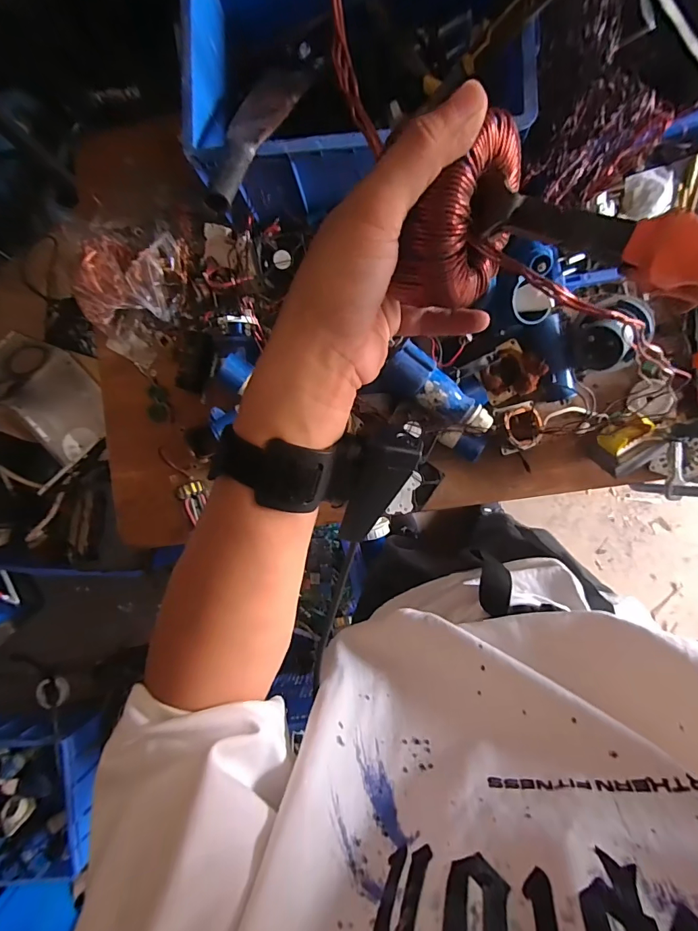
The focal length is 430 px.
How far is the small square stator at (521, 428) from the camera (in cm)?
69.8
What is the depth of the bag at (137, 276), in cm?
75.1
